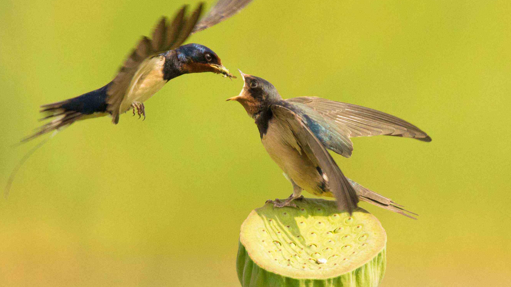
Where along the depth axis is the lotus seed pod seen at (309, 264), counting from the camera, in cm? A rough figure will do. 60
